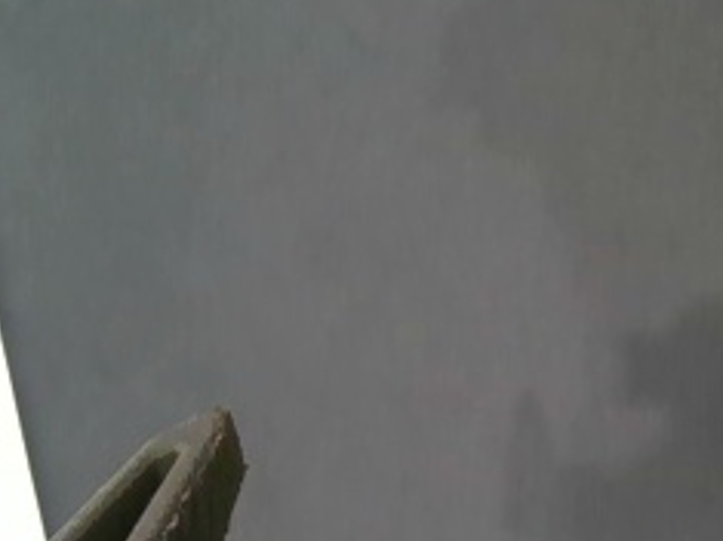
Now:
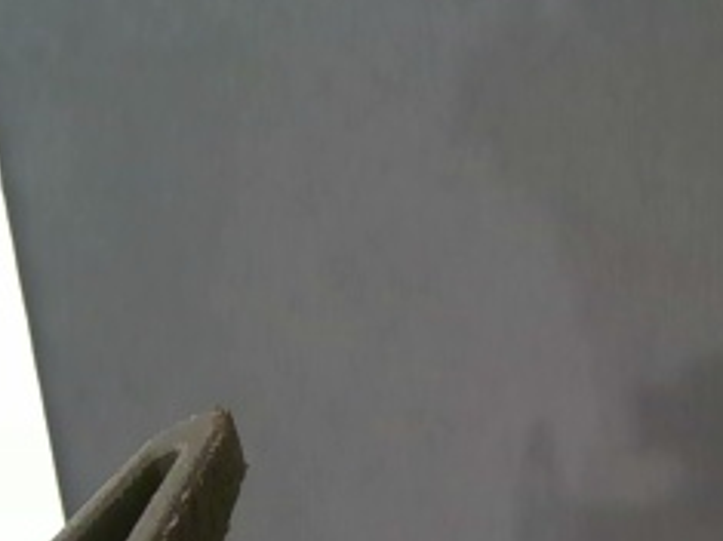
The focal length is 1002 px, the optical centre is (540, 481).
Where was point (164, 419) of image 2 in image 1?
[138, 398]
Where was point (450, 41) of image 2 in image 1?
out of view
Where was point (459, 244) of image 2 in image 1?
[443, 216]
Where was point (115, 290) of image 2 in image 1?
[84, 264]
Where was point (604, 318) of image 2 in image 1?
[594, 294]
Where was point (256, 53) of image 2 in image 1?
[227, 12]
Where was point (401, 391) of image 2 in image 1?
[383, 370]
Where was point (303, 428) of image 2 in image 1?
[282, 408]
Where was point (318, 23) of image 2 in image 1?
out of view
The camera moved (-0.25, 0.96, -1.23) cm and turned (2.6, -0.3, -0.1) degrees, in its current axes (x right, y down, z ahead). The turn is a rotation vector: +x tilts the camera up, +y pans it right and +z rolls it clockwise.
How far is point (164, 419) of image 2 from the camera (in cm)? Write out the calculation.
Match in image 1: (138, 398)
Lens distortion: small
Corrected for the turn = (138, 398) rotated by (-2.6, 0.3, 0.1) degrees = (145, 443)
Shift in y = 443 - 419 = 24 px
Pixels from centre = 443 - 481 = -38 px
Depth = (focal length * move down - pixels from centre * move ahead) / shift = (1002 * 0.96 - (-38) * (-1.23)) / 24 = (961.92 - 46.74) / 24 = 915.18 / 24 = 38.1 cm
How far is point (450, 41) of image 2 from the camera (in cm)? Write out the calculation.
Match in image 1: out of view, so can't triangulate
Estimated depth ~ 34.6 cm
